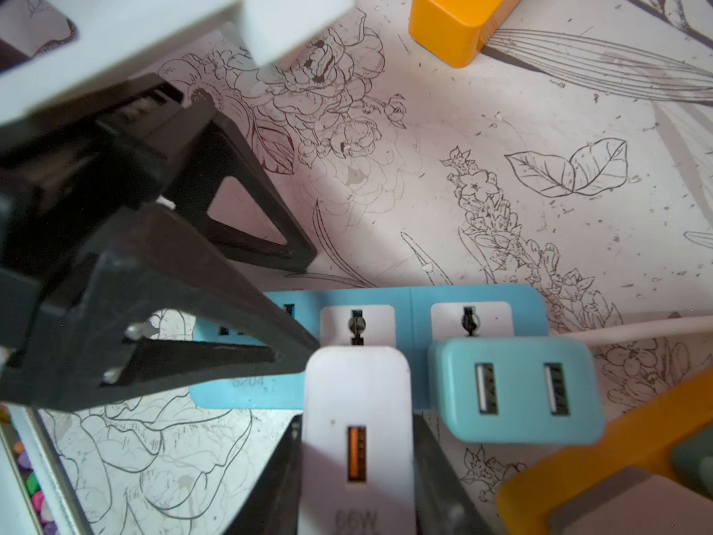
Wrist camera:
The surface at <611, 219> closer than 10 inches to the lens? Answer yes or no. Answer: Yes.
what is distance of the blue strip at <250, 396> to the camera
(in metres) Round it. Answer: 0.13
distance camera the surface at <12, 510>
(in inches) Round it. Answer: 7
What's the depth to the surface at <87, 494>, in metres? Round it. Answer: 0.16
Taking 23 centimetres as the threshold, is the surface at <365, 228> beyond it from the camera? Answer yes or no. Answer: No.
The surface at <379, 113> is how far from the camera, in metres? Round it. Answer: 0.20
